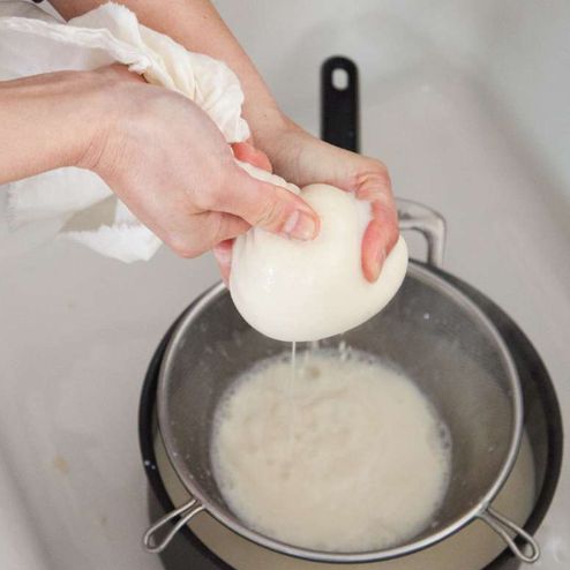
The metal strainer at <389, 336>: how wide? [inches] 8
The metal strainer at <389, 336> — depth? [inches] 35
